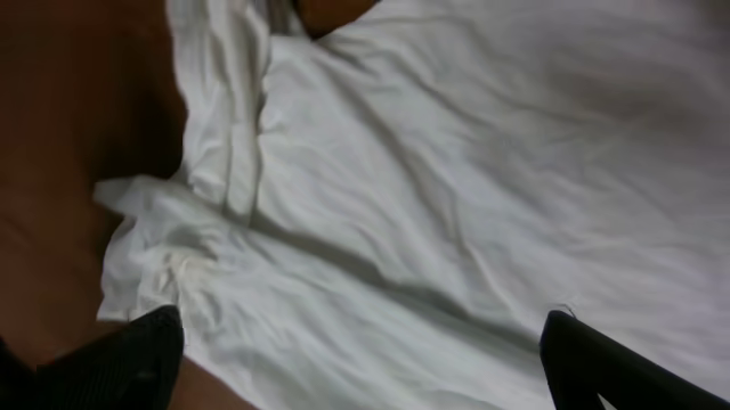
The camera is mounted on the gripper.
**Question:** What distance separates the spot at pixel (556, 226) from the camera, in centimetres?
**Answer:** 21.6 cm

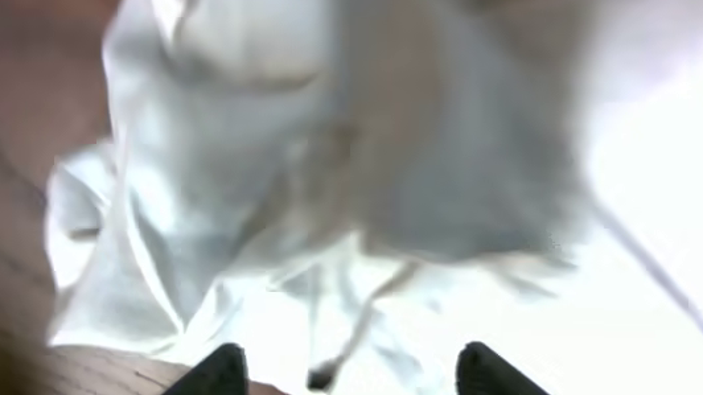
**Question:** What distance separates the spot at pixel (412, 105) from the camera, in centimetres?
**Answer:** 14.4 cm

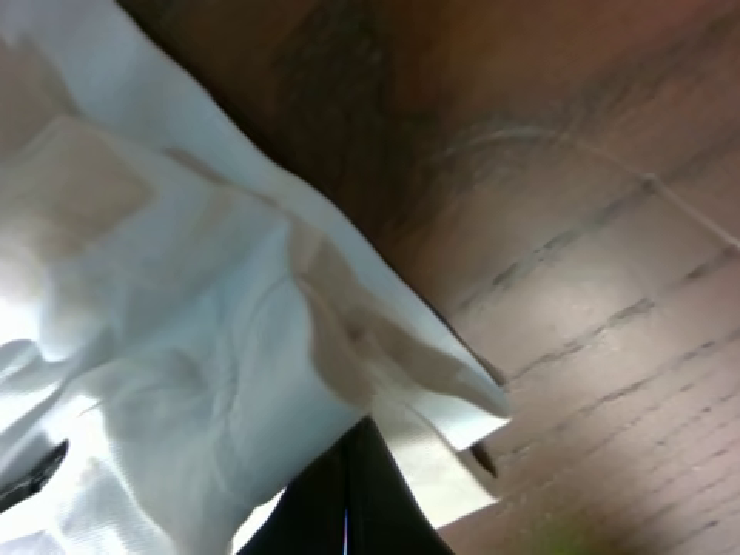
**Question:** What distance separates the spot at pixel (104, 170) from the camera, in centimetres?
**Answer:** 7.2 cm

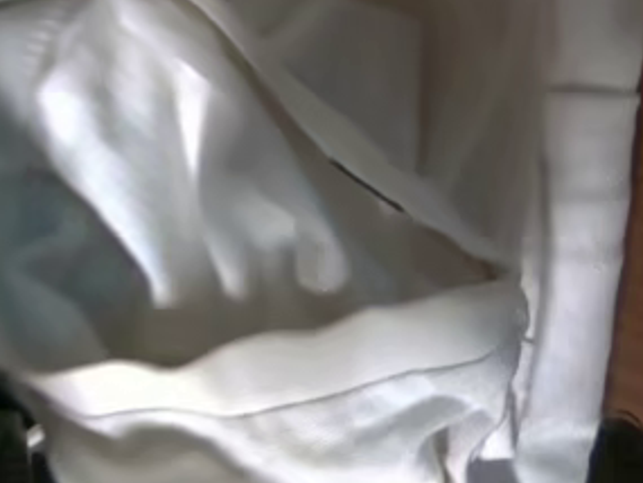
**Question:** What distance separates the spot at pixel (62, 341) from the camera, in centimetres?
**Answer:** 13.8 cm

